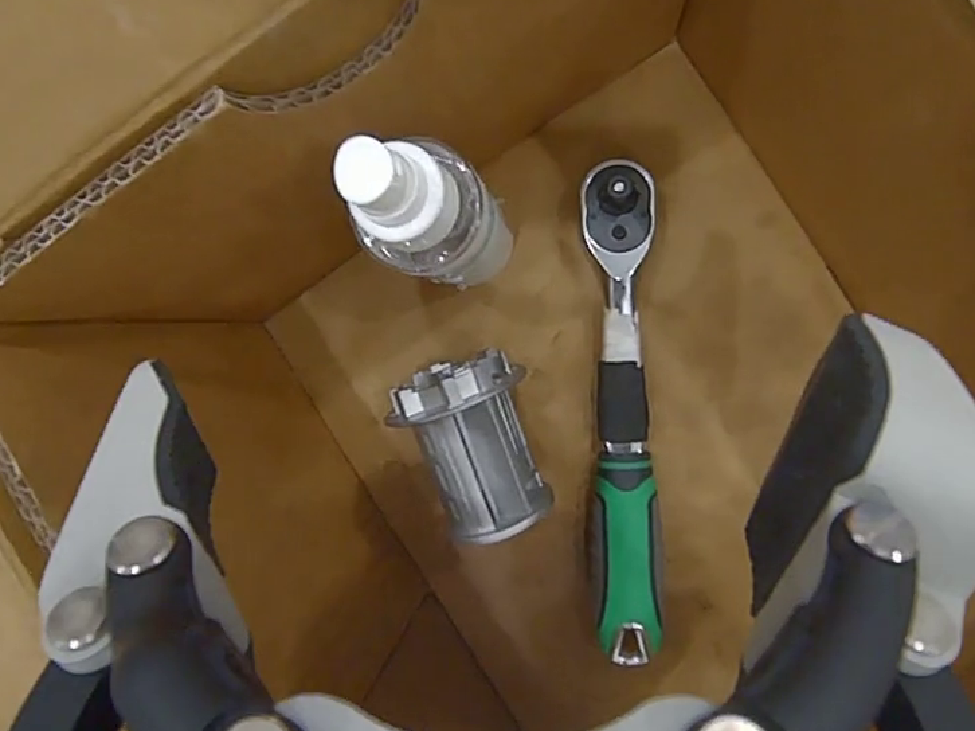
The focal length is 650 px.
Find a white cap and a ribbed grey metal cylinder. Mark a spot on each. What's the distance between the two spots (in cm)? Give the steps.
White cap: pixel (421, 217), depth ≈ 16.8 cm
Ribbed grey metal cylinder: pixel (477, 461), depth ≈ 23.5 cm
Difference in the image plane ≈ 8.1 cm
Depth difference = 23.5 − 16.8 = 6.7 cm
Straight-line distance = √(difference in the image plane² + depth difference²) = √(8.1² + 6.7²) = 10.5 cm
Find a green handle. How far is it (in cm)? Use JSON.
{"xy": [618, 421], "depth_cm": 26.2}
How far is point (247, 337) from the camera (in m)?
0.27
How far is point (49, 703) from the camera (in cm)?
7.3
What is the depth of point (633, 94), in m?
0.28
